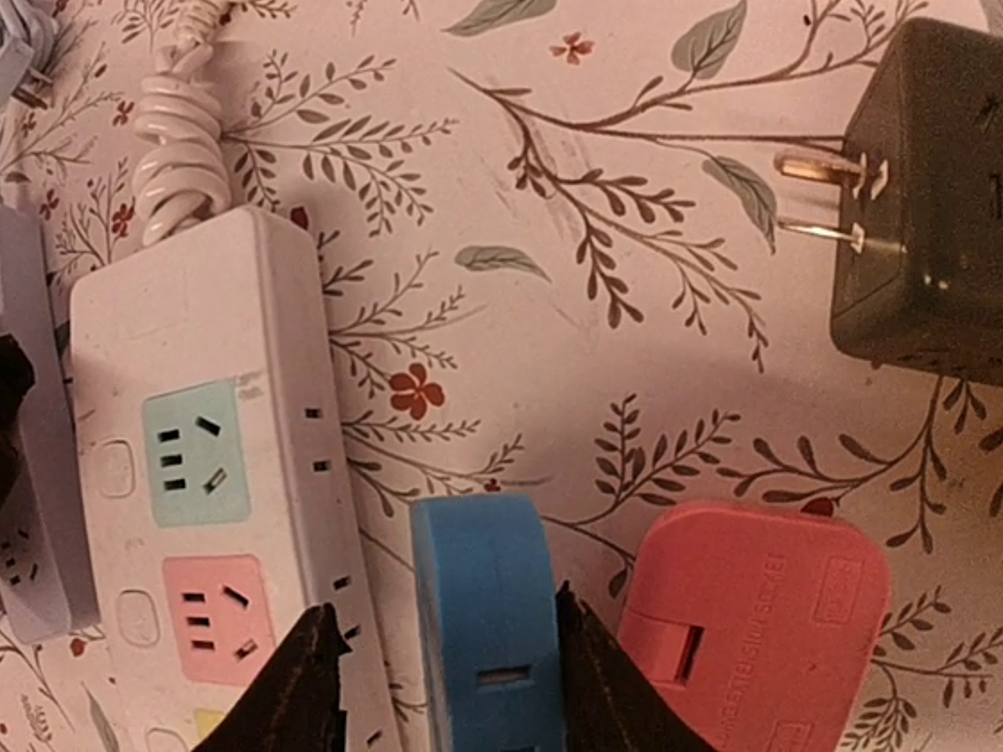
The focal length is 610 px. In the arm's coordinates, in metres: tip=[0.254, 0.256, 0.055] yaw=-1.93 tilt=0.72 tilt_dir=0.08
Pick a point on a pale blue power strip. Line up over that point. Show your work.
Pale blue power strip: pixel (488, 618)
Going straight down, the gripper lands at: (514, 571)
Gap right in the picture ≈ 0.014 m, ignoring height (the point only appears left of the landing spot because of the viewpoint)
Gap up in the picture ≈ 0.009 m, ignoring height (the point only appears below the landing spot because of the viewpoint)
Picture right, in the arm's axes = (cos(yaw), sin(yaw)) = (cos(-1.93), sin(-1.93)) = (-0.352, -0.936)
Picture up, in the arm's axes = (-sin(yaw), cos(yaw)) = (0.936, -0.352)
Move = gap right * picture right + gap up * picture up = 0.014 * (-0.352, -0.936) + 0.009 * (0.936, -0.352) = (0.003, -0.016) m
Goal = tip + move = (0.254, 0.256) + (0.003, -0.016) = (0.257, 0.240) m
Distance to move = sqrt(0.003^2 + (-0.016)^2) = 0.016 m
Lined up before moving (within 0.02 m)? 0.016 < 0.02, so yes
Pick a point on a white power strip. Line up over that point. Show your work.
White power strip: pixel (212, 460)
Going straight down, the gripper lands at: (514, 571)
Gap right in the picture ≈ -0.064 m
Gap up in the picture ≈ 0.028 m
Picture right, in the arm's axes = (cos(yaw), sin(yaw)) = (cos(-1.93), sin(-1.93)) = (-0.352, -0.936)
Picture up, in the arm's axes = (-sin(yaw), cos(yaw)) = (0.936, -0.352)
Move = gap right * picture right + gap up * picture up = -0.064 * (-0.352, -0.936) + 0.028 * (0.936, -0.352) = (0.049, 0.050) m
Goal = tip + move = (0.254, 0.256) + (0.049, 0.050) = (0.303, 0.306) m
Distance to move = sqrt(0.049^2 + 0.050^2) = 0.070 m
Lined up before moving (within 0.02 m)? 0.070 >= 0.02, so no
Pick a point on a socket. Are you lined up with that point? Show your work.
Socket: pixel (923, 295)
Going straight down, the gripper lands at: (514, 571)
Gap right in the picture ≈ 0.080 m
Gap up in the picture ≈ 0.048 m
Picture right, in the arm's axes = (cos(yaw), sin(yaw)) = (cos(-1.93), sin(-1.93)) = (-0.352, -0.936)
Picture up, in the arm's axes = (-sin(yaw), cos(yaw)) = (0.936, -0.352)
Move = gap right * picture right + gap up * picture up = 0.080 * (-0.352, -0.936) + 0.048 * (0.936, -0.352) = (0.017, -0.092) m
Goal = tip + move = (0.254, 0.256) + (0.017, -0.092) = (0.271, 0.164) m
Distance to move = sqrt(0.017^2 + (-0.092)^2) = 0.094 m
Lined up (within 0.02 m)? 0.094 >= 0.02, so no
